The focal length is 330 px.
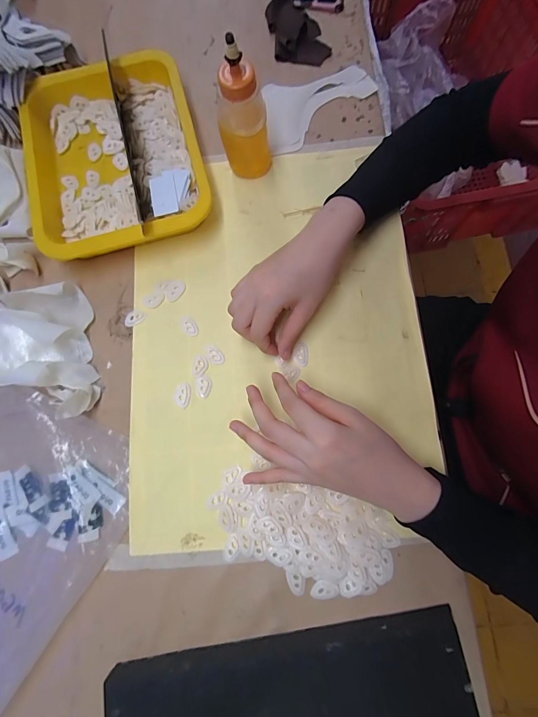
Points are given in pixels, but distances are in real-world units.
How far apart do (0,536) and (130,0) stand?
0.709m

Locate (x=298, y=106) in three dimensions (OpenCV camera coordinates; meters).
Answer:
(0.038, -0.324, 0.426)

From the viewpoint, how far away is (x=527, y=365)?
1.021 feet

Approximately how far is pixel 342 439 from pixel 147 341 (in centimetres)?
23.3

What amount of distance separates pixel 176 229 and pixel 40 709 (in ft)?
1.545

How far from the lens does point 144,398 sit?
1.145 feet

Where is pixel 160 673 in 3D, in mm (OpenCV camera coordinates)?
(-94, 274, 288)

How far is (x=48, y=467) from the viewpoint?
1.103 feet

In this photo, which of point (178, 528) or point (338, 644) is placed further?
point (178, 528)

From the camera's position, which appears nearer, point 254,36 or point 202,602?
point 202,602

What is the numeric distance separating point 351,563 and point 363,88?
1.807ft

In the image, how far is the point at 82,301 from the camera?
0.375 meters

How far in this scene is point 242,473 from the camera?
1.103 ft

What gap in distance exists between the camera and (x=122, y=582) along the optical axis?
318mm

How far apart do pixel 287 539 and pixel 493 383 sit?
26.0cm

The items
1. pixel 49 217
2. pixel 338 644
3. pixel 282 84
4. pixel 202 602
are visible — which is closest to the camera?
pixel 338 644

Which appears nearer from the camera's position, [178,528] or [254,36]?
[178,528]

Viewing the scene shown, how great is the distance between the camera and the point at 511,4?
76.3 cm

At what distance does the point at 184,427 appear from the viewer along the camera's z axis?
1.142 feet

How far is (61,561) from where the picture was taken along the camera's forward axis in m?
0.321

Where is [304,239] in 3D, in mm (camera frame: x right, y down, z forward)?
(34, -117, 324)

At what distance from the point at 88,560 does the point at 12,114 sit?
51.9 cm

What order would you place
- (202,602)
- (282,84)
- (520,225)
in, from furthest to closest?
(520,225), (282,84), (202,602)
